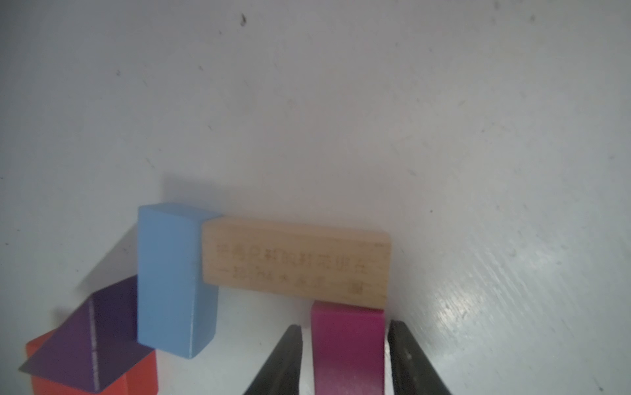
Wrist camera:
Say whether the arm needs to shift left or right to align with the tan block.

left

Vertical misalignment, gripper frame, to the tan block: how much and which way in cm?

up 4 cm

